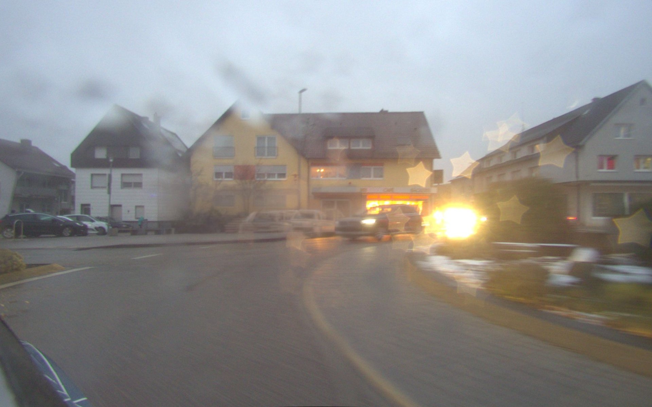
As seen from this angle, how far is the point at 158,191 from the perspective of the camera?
34676 mm

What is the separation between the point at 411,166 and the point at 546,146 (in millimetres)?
15879

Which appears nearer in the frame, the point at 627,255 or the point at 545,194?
the point at 627,255

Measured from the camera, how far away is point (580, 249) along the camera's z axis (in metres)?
6.80

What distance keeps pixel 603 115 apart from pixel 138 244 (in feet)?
124

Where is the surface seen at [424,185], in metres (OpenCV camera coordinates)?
(9.67, -1.58, 31.53)

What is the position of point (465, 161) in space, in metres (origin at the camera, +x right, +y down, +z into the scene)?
(21.43, -5.97, 50.37)

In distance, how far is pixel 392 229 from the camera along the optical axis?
50.1 feet

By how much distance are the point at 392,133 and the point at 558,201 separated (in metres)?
27.3

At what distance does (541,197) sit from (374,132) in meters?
24.7

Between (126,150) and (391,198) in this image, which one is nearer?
(391,198)

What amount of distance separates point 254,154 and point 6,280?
26.2 m

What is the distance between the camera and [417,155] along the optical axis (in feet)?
102

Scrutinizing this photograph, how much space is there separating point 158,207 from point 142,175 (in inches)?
138

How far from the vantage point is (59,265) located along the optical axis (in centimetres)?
869

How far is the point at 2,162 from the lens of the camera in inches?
1321

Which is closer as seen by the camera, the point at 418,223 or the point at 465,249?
the point at 465,249

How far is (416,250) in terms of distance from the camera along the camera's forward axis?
29.5 ft

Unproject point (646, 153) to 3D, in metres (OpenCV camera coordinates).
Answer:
(28.44, -4.16, 29.62)

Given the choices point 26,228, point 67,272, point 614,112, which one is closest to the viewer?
point 67,272

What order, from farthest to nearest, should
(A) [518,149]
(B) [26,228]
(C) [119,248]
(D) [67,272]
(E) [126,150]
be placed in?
(A) [518,149] → (E) [126,150] → (B) [26,228] → (C) [119,248] → (D) [67,272]

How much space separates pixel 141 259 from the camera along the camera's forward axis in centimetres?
1008

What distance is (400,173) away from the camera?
31.7m
